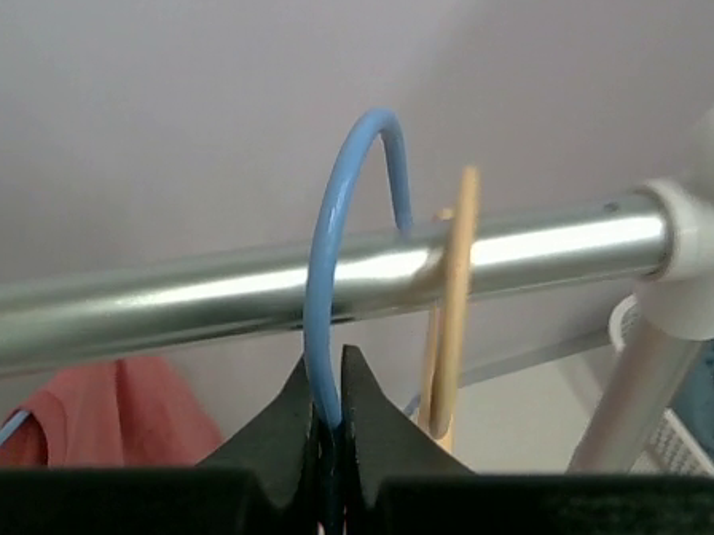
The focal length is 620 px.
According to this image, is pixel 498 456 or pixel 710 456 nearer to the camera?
pixel 710 456

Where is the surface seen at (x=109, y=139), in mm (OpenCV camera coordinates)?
(-157, -81, 391)

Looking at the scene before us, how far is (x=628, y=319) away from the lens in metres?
0.699

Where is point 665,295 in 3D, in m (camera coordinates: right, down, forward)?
(0.073, 0.007, 0.148)

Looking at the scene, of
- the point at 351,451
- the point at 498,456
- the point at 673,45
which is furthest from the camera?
the point at 498,456

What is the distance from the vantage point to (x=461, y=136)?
49.2 cm

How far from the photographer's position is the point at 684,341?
0.522 ft

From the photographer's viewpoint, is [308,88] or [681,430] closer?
[308,88]

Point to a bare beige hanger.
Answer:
(455, 282)

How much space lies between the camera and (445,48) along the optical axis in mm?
435

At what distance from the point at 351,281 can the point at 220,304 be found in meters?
0.030

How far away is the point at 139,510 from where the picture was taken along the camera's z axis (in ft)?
0.106

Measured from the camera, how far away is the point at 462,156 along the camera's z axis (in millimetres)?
507

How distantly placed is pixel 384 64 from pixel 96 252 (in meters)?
0.243

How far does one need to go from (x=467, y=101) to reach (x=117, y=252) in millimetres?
282

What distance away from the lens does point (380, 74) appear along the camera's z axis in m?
0.429

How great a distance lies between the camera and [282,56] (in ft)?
1.302

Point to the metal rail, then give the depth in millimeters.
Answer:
[144,304], 118 millimeters

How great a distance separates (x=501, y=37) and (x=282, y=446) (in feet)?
1.378
